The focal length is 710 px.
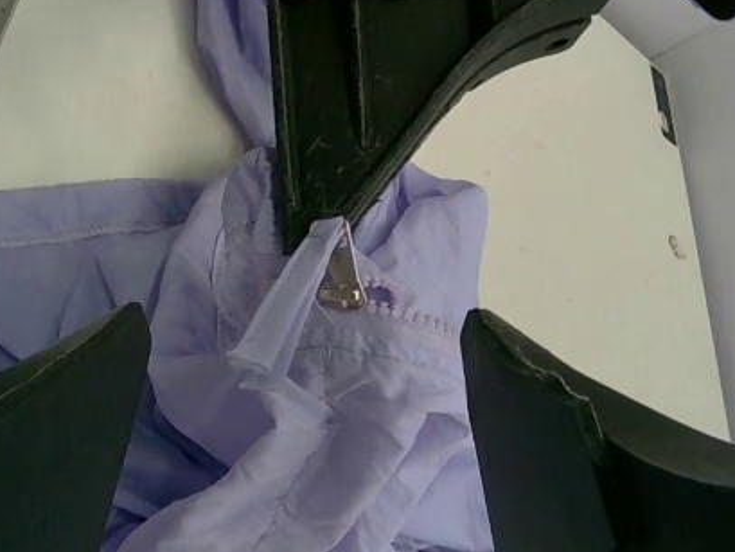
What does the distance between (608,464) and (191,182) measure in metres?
0.304

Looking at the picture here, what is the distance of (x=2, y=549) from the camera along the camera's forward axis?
0.278ft

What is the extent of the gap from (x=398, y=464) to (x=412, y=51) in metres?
0.117

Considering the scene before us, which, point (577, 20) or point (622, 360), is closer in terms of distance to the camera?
point (577, 20)

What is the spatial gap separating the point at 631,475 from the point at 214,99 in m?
0.351

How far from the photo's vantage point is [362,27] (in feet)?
0.634

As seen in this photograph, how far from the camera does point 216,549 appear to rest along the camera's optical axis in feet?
0.685

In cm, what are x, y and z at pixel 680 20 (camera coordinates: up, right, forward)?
(30.9, 37.8, 85.2)

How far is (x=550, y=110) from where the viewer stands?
655mm

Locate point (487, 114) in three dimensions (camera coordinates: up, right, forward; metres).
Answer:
(0.133, 0.098, 0.578)

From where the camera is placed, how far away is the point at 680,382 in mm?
663

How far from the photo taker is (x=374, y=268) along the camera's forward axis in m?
0.213

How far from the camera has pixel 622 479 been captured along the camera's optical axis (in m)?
0.074

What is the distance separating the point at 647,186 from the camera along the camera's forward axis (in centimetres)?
75.2

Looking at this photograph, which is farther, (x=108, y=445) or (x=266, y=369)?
(x=266, y=369)

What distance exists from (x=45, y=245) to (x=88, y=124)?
0.071 m

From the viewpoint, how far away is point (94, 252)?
0.300 metres

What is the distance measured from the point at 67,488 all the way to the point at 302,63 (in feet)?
0.429

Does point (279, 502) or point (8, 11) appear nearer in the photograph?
point (279, 502)

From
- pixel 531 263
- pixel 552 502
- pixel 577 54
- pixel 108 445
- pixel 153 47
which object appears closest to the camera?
pixel 552 502

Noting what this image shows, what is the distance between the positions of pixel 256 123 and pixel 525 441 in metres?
0.307

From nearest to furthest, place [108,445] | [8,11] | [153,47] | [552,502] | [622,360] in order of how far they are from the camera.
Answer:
[552,502], [108,445], [8,11], [153,47], [622,360]

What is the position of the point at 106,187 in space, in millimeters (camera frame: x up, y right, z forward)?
(41, -121, 320)
